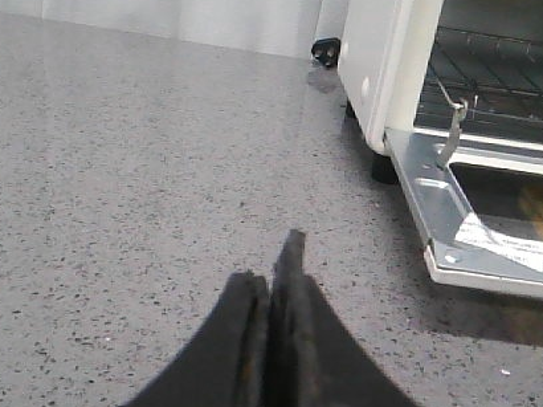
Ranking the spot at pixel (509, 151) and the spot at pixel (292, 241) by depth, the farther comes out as the spot at pixel (509, 151).
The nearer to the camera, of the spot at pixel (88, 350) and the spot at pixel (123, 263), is the spot at pixel (88, 350).
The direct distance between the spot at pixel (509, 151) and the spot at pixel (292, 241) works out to 30.4 cm.
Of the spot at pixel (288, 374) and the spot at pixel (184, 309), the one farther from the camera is the spot at pixel (184, 309).
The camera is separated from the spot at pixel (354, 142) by 50.7 cm.
